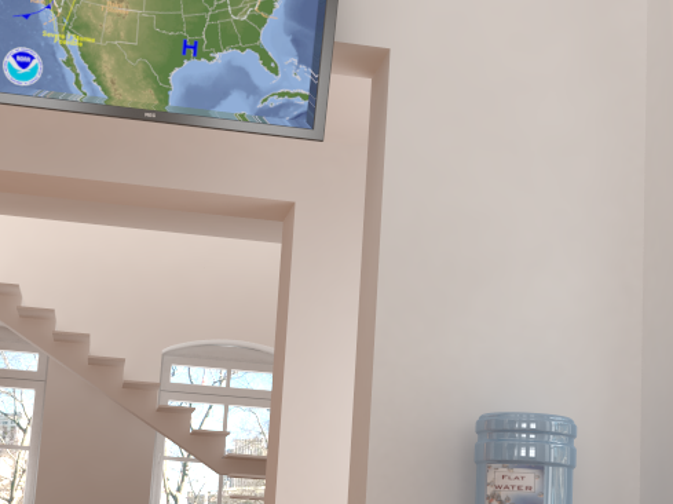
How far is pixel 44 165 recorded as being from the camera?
23.5 ft

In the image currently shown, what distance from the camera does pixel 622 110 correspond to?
17.1 ft

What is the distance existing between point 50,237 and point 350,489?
673 centimetres

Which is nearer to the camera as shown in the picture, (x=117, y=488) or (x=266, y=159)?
(x=266, y=159)

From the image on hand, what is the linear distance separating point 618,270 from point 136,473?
6660 millimetres

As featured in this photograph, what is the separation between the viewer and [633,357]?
16.4 ft

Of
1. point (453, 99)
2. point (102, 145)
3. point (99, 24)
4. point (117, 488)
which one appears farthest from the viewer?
point (117, 488)

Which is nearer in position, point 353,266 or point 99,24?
point 99,24

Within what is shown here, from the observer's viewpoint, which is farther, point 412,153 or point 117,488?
point 117,488

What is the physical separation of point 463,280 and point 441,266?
4.1 inches

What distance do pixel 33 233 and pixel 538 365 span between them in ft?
23.3

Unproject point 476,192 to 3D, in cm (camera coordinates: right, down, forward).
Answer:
(57, -24, 502)

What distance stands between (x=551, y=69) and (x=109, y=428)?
6.71 m

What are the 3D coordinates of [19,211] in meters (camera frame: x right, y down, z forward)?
(-2.50, -0.32, 9.64)

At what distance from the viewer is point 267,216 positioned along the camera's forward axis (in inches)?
307

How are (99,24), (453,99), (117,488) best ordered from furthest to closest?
(117,488) > (453,99) > (99,24)

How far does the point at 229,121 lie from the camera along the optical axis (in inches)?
189

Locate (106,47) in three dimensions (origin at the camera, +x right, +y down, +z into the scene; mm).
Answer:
(-881, -781, 4714)

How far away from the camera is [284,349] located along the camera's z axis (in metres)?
7.27

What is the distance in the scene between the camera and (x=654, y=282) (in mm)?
4963

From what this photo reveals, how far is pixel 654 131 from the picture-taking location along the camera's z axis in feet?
16.8

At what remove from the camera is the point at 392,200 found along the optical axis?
4.94 metres

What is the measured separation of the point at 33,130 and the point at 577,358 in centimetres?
375
